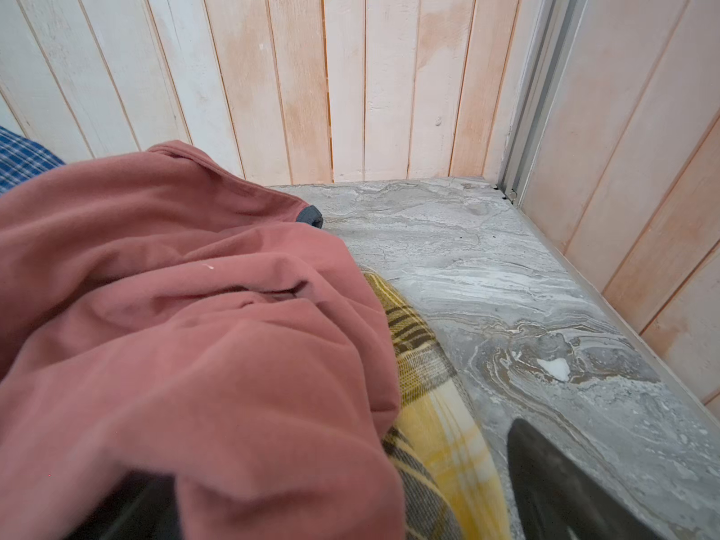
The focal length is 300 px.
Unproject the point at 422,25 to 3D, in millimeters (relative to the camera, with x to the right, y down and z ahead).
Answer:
(79, -290, 376)

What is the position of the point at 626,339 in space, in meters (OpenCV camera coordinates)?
(0.211, 0.051, 0.240)

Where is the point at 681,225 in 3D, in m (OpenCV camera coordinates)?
(0.283, -0.037, 0.265)

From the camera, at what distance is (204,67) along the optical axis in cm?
38.7

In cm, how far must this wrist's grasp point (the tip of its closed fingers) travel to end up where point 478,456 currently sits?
9.2

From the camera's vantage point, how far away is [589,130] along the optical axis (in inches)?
13.76

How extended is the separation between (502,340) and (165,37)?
495mm

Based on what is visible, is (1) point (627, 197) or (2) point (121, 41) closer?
(1) point (627, 197)

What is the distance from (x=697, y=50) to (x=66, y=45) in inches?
25.72

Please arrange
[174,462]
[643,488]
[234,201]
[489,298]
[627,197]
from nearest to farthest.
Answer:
[174,462]
[643,488]
[234,201]
[489,298]
[627,197]

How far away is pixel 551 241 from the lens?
16.71 inches

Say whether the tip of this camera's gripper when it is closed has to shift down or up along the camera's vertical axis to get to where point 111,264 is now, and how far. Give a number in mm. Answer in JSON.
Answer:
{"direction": "up", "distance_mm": 52}

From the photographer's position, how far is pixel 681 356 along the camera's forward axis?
26.9 cm

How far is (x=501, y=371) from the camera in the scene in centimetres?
22.0

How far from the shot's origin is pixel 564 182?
0.394 meters

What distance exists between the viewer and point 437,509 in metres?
0.123

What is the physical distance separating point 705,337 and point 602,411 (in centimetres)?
14.3

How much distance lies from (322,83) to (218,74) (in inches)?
5.33

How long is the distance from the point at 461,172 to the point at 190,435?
501 mm

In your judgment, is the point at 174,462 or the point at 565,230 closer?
the point at 174,462

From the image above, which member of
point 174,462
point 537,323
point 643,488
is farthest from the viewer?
point 537,323

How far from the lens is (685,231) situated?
26.1 centimetres

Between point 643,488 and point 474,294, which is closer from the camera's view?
point 643,488

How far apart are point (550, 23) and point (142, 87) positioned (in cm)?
52.2

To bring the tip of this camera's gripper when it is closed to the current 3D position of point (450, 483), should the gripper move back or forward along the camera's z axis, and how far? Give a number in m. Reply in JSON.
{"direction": "forward", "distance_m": 0.052}

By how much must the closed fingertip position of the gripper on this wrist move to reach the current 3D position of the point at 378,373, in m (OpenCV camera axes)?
(0.009, -0.005, 0.041)

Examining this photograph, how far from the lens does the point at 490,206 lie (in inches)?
15.63
